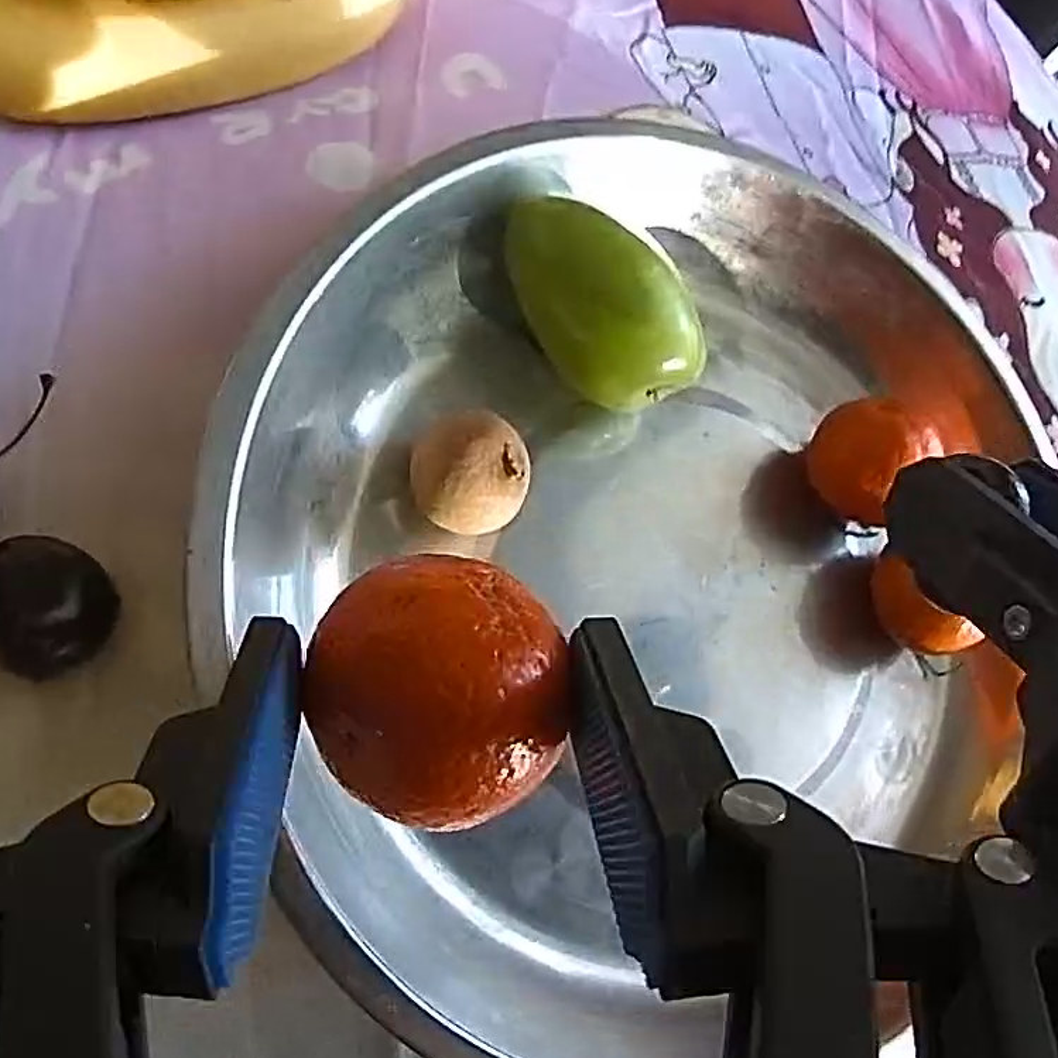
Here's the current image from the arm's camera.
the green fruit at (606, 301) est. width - 35 millimeters
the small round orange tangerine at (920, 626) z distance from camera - 186 millimeters
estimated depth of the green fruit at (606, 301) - 189 millimeters
